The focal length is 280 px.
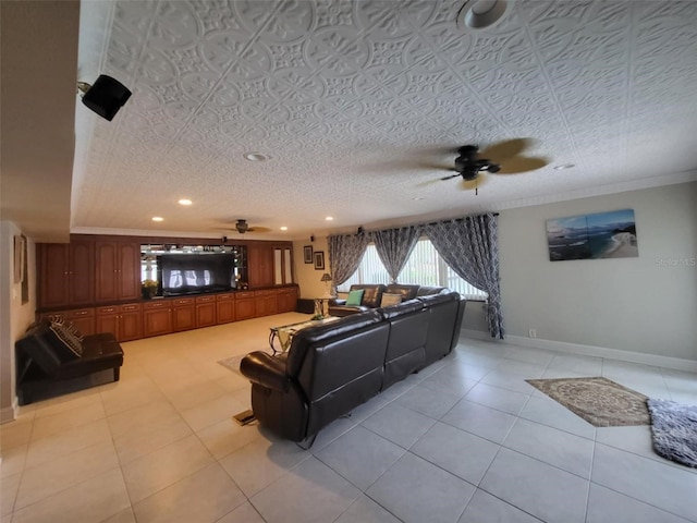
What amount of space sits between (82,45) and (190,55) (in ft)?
1.19

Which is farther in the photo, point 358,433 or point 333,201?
point 333,201

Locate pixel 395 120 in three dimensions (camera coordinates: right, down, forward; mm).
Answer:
(305, -908, 1774)

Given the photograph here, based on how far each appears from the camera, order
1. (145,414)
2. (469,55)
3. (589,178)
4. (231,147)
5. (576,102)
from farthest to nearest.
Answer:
(589,178) > (145,414) > (231,147) > (576,102) > (469,55)

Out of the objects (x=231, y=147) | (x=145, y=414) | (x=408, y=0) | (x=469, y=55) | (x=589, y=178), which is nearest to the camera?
(x=408, y=0)

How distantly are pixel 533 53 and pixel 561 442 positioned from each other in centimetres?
263

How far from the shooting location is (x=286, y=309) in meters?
8.19

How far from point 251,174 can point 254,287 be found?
5501 mm

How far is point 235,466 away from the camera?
2.00 metres

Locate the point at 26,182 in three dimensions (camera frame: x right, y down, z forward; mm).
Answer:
(-2069, -508, 1772)

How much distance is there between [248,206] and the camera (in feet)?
13.1

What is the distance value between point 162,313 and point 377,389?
531 cm

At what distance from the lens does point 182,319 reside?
20.2ft

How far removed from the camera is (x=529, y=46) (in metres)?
1.20

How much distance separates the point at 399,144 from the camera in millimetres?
2139

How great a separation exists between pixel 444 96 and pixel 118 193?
11.1 feet

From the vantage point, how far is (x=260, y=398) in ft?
7.88

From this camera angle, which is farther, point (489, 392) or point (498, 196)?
point (498, 196)

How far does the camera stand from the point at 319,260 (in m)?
8.03

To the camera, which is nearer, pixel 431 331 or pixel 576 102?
pixel 576 102

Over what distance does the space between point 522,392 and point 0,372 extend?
5.24m

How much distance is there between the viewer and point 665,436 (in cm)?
212

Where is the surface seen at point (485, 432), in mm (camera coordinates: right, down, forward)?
(1143, 1426, 2307)
